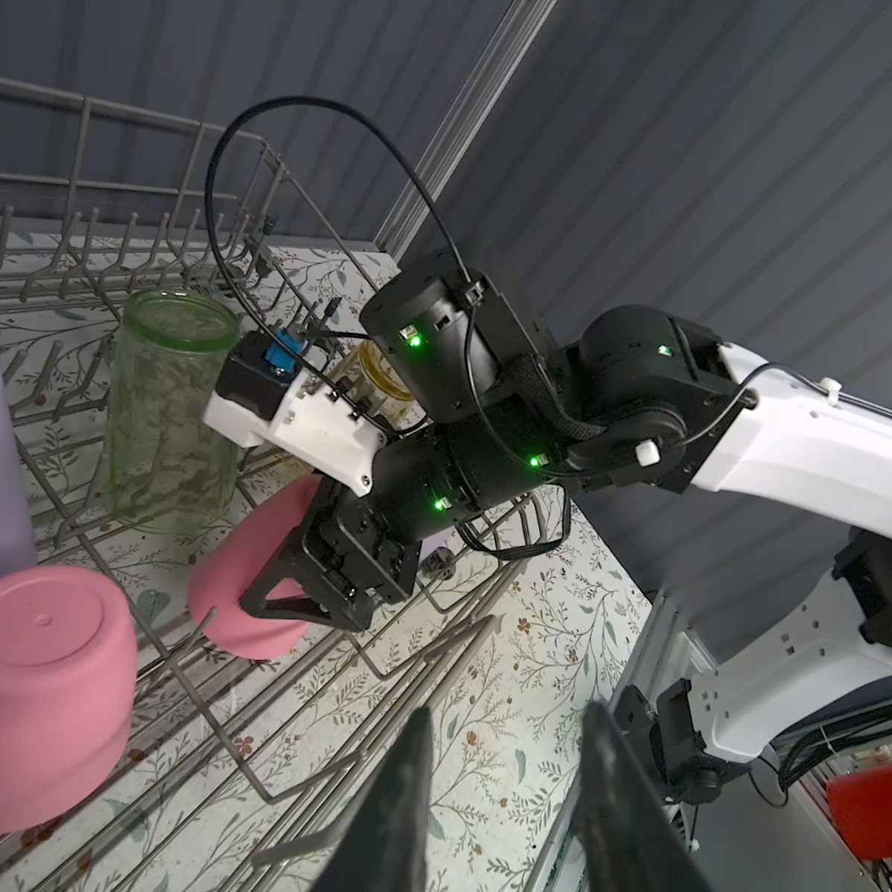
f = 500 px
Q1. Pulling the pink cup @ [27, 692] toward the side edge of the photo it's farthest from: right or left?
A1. right

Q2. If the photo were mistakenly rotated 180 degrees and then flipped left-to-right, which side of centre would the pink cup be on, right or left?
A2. left

